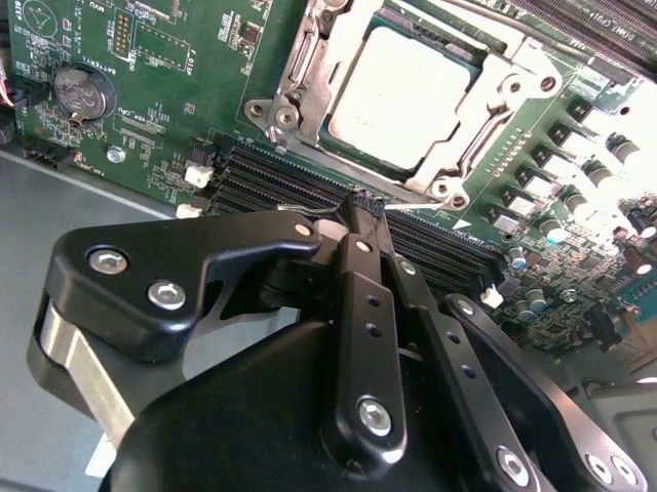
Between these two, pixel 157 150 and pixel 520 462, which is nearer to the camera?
pixel 520 462

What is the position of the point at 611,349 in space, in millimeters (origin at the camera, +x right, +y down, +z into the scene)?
(136, 51, 193)

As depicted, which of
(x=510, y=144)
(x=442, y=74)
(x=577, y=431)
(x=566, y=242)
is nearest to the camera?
(x=577, y=431)

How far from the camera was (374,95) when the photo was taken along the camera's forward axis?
0.479 feet

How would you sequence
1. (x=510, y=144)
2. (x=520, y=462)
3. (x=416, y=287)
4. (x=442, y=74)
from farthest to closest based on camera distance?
1. (x=510, y=144)
2. (x=442, y=74)
3. (x=416, y=287)
4. (x=520, y=462)

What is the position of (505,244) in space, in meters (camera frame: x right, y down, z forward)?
(0.084, 0.000, 0.191)

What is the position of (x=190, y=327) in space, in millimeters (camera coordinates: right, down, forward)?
(-24, 15, 71)

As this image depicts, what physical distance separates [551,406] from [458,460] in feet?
0.115

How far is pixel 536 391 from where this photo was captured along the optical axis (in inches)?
3.69

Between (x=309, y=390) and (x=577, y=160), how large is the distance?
0.484 feet

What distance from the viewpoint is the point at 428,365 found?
0.088m

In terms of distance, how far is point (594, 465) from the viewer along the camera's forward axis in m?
0.078

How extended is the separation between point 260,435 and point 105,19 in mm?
157

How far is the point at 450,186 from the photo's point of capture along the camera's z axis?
6.57 inches

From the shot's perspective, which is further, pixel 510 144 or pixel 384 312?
pixel 510 144

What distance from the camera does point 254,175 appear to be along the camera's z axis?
17.7 cm

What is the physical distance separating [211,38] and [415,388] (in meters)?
0.137

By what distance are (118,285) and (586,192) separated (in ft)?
0.585

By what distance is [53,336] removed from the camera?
0.074m

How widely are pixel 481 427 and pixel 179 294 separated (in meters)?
0.058

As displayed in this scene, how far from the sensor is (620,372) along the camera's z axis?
0.200 meters

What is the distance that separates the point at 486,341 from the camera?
106 millimetres

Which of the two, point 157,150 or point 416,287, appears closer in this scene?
point 416,287
